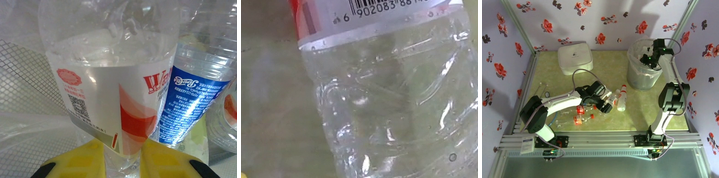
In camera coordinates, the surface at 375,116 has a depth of 6.8 inches.
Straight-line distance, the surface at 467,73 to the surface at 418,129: 1.5 inches.
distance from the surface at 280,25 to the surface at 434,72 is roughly 3.0 inches
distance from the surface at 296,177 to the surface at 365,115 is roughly 1.6 inches
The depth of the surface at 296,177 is 6.8 inches.
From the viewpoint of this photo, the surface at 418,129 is 7.0 inches away.
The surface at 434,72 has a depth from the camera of 7.0 inches.
